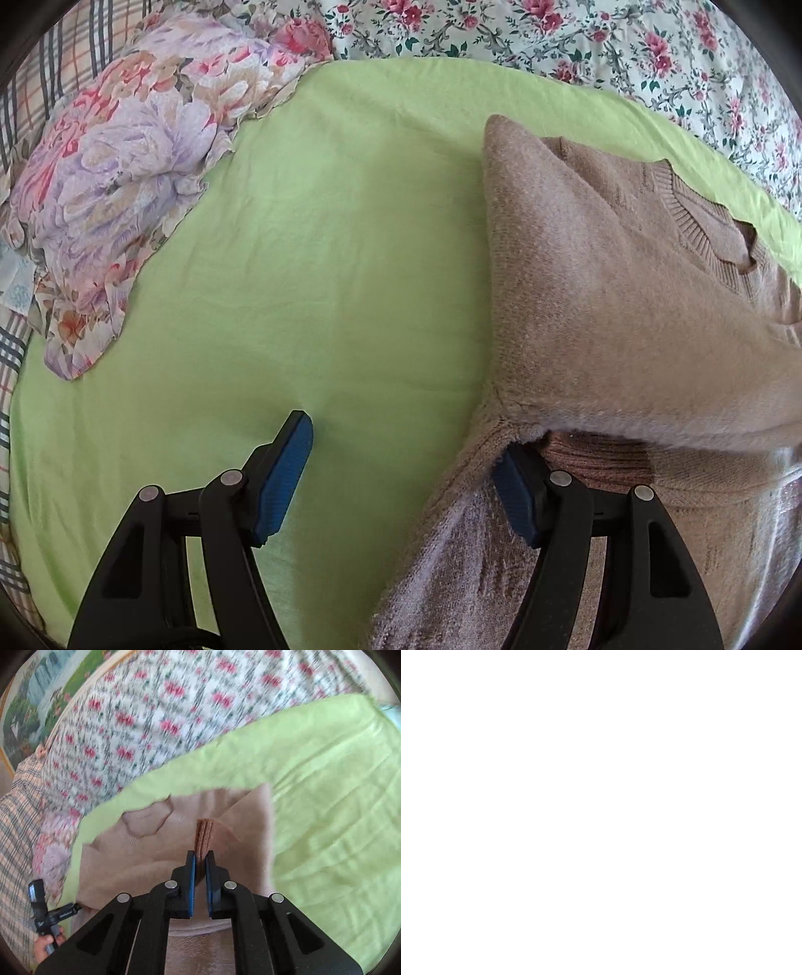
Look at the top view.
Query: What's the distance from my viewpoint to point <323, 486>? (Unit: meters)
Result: 0.110m
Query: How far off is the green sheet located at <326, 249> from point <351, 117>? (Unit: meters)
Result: 0.145m
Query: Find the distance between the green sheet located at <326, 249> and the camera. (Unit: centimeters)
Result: 16.5cm
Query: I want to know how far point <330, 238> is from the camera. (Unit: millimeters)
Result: 168mm
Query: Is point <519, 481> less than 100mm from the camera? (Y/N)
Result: Y
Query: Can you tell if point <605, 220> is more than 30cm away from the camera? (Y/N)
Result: N
